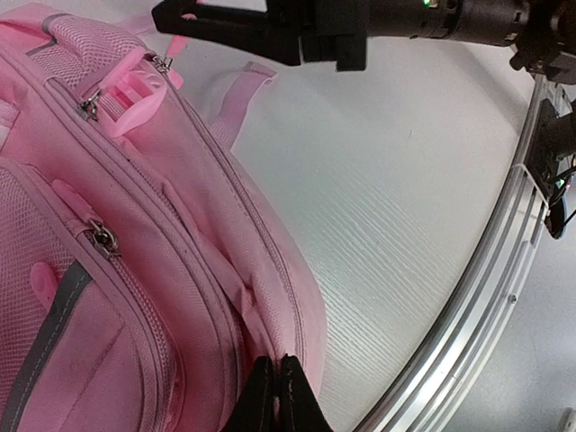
[request] Distance and direction, both horizontal and vertical, from the gripper's aim to the pink plastic buckle at pixel (140, 105), in centimetres?
[reply] left by 6.1 cm / up by 7.7 cm
[request] If the end effector travels 4 cm straight along where it's pointed, does it stop short of the pink plastic buckle at pixel (140, 105)?
[reply] yep
